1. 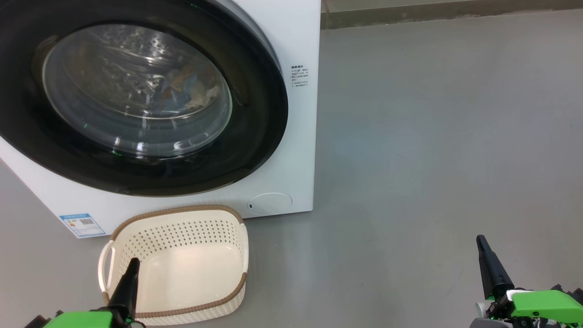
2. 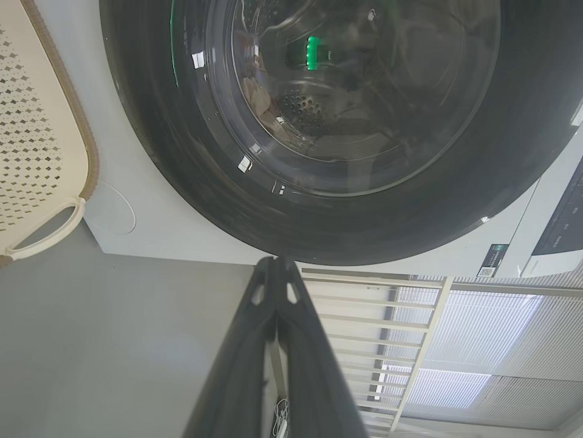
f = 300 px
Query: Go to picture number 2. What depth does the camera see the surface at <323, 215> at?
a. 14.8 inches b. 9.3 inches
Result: a.
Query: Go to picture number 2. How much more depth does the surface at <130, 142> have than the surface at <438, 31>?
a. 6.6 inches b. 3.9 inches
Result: b.
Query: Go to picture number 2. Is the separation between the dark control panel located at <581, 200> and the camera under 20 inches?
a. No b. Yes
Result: b.
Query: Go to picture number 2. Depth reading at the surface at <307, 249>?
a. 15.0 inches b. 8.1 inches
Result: a.
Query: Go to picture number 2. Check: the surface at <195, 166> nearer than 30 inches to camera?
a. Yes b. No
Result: a.
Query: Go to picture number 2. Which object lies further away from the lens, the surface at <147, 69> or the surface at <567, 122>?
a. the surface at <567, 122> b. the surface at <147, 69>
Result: b.
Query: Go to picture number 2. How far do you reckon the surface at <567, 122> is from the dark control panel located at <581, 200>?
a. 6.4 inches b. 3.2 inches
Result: a.
